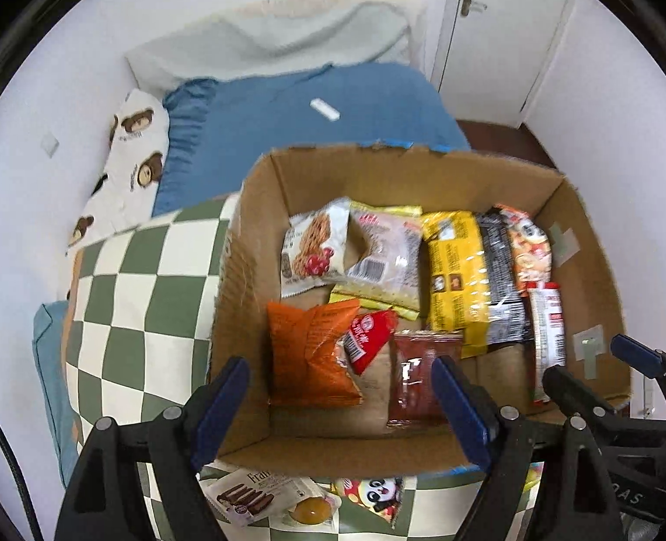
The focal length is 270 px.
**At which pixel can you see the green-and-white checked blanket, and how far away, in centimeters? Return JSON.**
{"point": [132, 302], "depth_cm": 27.1}

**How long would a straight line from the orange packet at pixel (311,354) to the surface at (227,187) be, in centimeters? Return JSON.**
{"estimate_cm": 75.3}

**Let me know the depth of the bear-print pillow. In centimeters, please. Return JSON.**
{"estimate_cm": 76.8}

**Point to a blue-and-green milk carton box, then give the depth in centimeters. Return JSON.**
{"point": null, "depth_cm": null}

